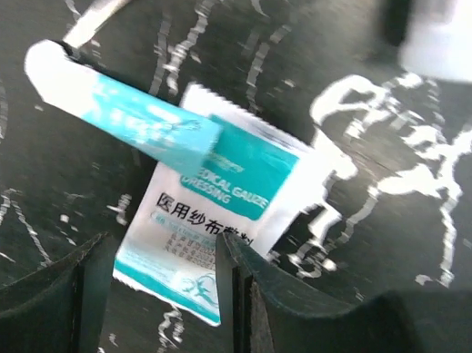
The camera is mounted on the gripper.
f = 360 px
Hey, is the white bottle @ (438, 45) within 0.17 m of your fingertips right now? Yes or no?
yes
do i go right to grab the gauze packet @ (260, 176)? Yes or no?
yes
How far past the fingertips, in the pointing direction, is the gauze packet @ (260, 176)?
roughly 0.010 m
